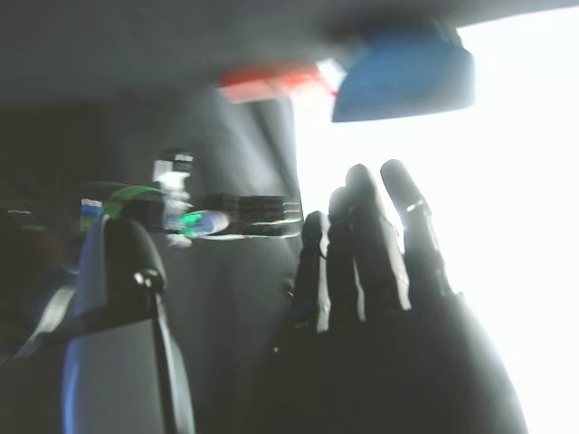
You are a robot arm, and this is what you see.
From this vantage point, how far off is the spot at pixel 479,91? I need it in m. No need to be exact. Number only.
0.21

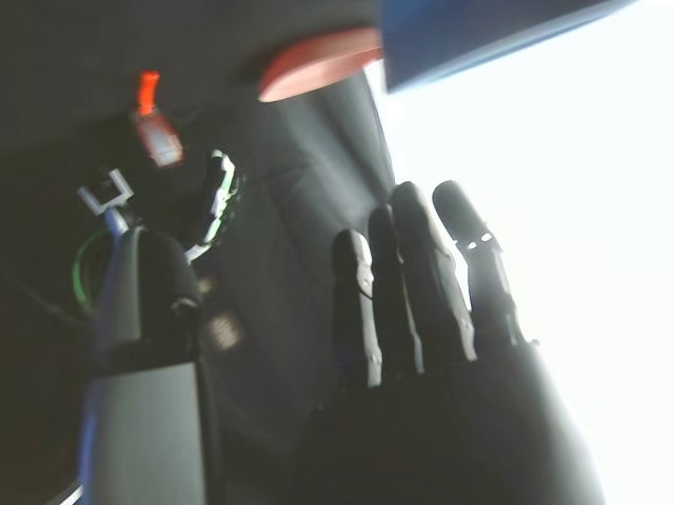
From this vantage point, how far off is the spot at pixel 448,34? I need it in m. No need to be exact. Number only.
0.15

